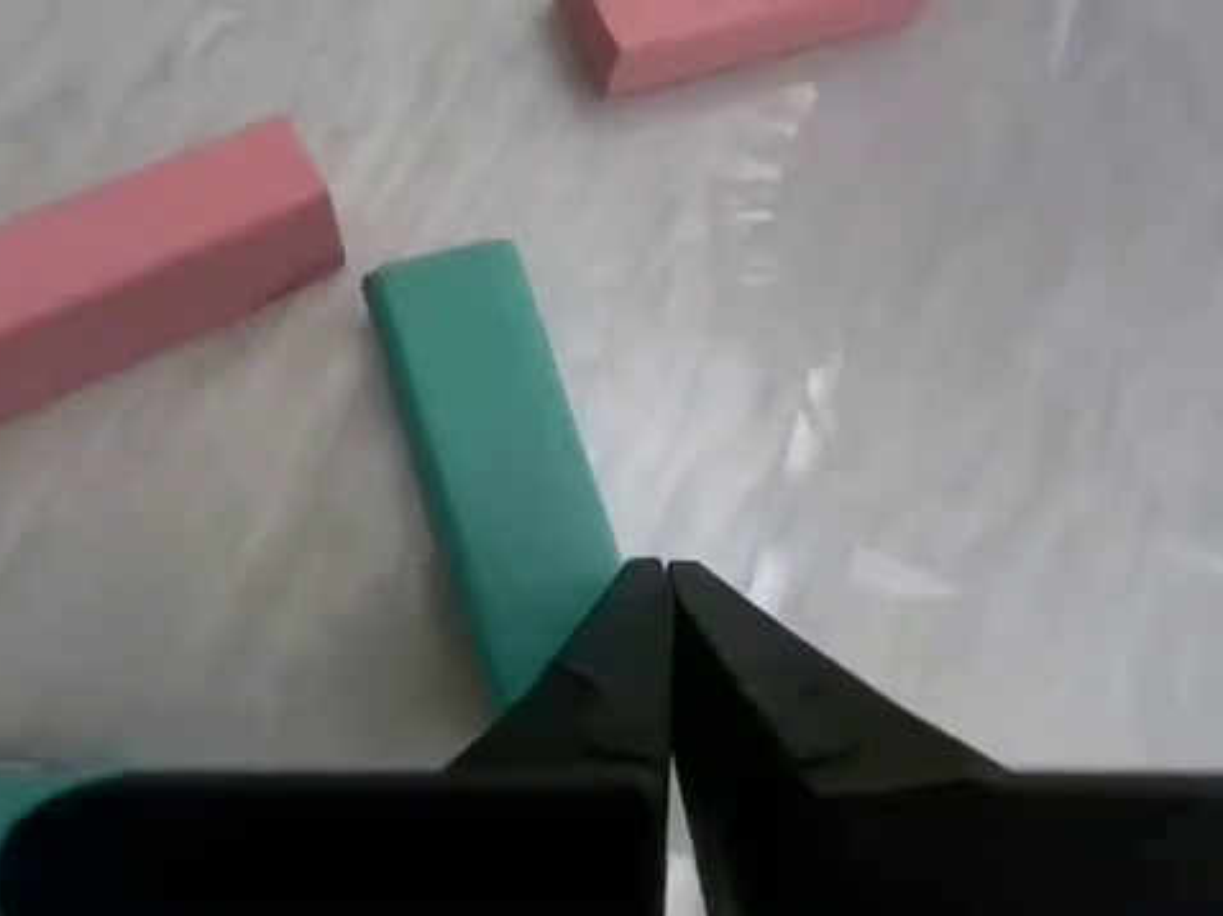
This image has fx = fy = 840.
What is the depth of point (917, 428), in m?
0.152
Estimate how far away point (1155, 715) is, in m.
0.148
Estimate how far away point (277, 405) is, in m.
0.134
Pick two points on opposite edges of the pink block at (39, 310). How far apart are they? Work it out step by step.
Physical size ≈ 2.6 cm
Endpoints: (6, 223), (70, 390)
Size in pixels = √((70 - 6)² + (390 - 223)²) = 179 px
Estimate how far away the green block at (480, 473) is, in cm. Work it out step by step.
Physical size ≈ 2.3 cm
Endpoints: (423, 493), (579, 441)
Size in pixels = √((579 - 423)² + (493 - 441)²) = 164 px
Distance from the camera = focal length × physical size / size in pixels = 840 × 2.3 / 164 = 11.8 cm
